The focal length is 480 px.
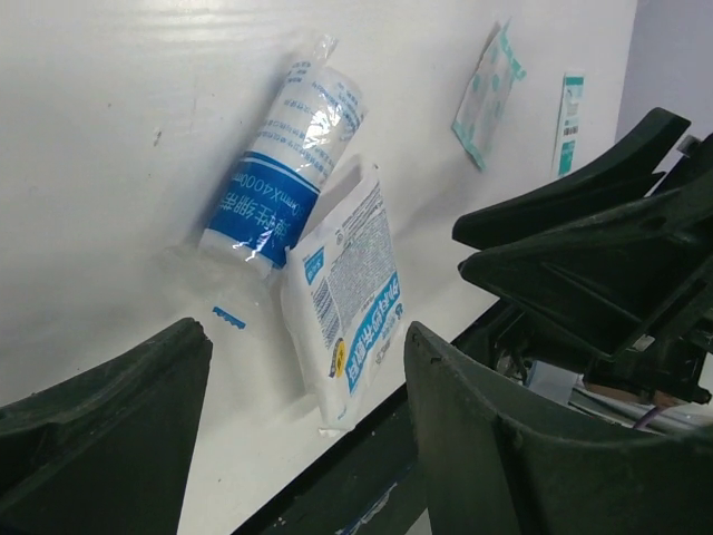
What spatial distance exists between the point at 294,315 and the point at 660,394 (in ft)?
1.243

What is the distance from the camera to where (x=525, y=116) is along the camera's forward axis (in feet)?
1.336

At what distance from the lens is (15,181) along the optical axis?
0.130 meters

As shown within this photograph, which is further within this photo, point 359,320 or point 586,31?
point 586,31

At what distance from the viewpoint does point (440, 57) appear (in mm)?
291

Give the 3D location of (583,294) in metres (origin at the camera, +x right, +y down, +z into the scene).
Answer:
(0.107, 0.013, 0.237)

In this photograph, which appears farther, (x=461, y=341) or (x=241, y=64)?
(x=461, y=341)

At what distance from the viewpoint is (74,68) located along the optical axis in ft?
0.447

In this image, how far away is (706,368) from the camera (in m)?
0.415

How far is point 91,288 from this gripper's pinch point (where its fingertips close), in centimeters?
7.3

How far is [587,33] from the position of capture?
48.7 centimetres

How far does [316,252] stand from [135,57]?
9.3 cm

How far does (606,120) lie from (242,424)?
578 millimetres

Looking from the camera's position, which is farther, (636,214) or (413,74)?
(413,74)

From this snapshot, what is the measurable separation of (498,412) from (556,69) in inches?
17.33

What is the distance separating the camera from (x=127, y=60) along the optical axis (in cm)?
14.8

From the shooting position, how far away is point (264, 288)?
0.715 feet

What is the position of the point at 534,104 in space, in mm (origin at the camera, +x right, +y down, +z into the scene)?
(148, -137, 419)

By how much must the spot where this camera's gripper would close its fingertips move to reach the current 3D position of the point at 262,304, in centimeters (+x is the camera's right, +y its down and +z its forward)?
(-2.7, -0.1, 7.0)

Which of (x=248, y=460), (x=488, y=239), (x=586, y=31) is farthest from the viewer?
(x=586, y=31)

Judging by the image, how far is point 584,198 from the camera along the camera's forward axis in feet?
0.825

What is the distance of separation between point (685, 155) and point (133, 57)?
0.245m

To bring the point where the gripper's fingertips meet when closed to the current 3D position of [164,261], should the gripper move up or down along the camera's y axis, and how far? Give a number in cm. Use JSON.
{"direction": "up", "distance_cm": 2.0}

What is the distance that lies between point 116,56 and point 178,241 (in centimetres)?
6.5

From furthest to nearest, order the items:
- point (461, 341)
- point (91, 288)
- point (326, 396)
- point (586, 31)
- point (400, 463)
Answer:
1. point (586, 31)
2. point (461, 341)
3. point (400, 463)
4. point (326, 396)
5. point (91, 288)

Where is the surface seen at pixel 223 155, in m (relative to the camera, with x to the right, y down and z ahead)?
(-0.052, -0.043, 0.185)

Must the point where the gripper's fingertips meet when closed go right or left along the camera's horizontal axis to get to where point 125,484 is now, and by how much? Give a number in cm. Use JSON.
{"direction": "left", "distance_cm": 2.6}
